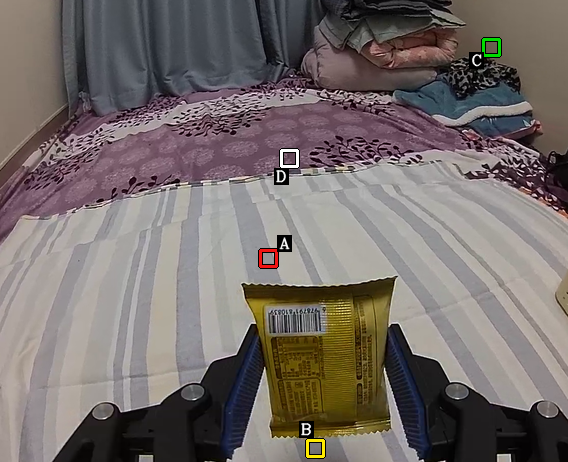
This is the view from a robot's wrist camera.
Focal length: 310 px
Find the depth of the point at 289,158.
Looks like 76.1 cm.
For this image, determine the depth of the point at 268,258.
Depth: 37.2 cm.
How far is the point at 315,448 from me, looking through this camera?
19.2 cm, roughly.
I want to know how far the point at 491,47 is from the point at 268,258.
I get 147.9 cm.
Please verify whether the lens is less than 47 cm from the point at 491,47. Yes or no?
no
